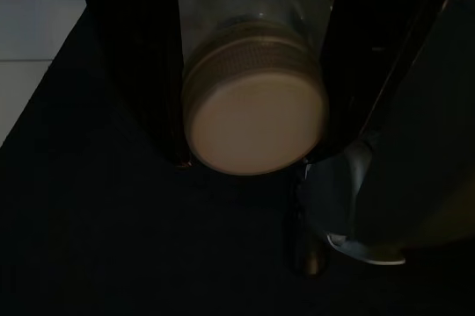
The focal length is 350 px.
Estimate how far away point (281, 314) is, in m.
0.56
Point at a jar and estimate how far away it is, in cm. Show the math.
Position in the image: (255, 103)
Edges: (184, 79), (320, 79)
Size in pixels = 320 − 184 = 136 px
Real size ≈ 3.0 cm
Depth = focal length × real size ÷ size in pixels = 350 × 3.0 ÷ 136 = 7.7 cm
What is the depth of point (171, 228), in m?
0.60
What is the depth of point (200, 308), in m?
0.57
